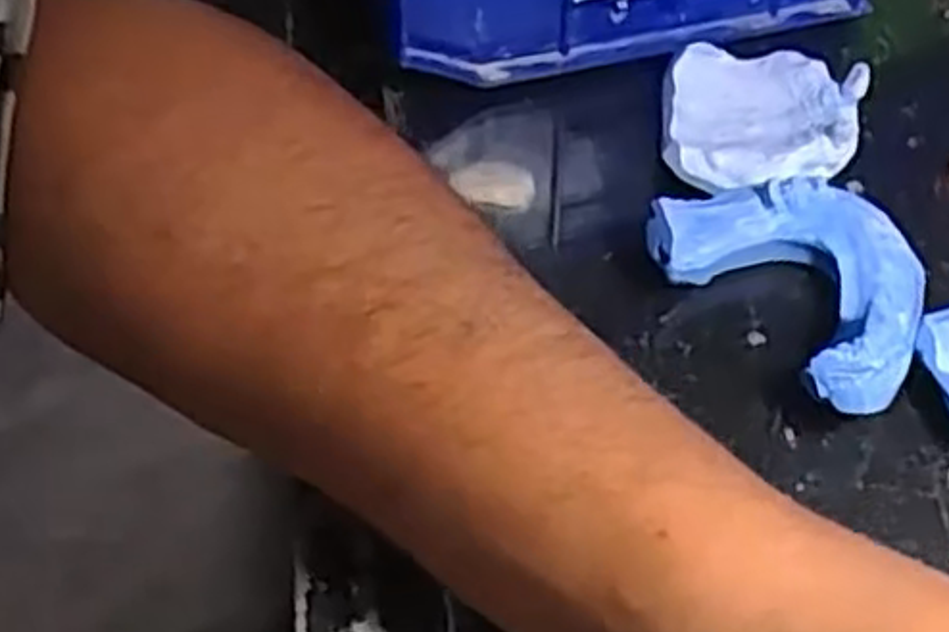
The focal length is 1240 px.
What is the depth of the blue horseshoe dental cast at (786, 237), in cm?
33.8
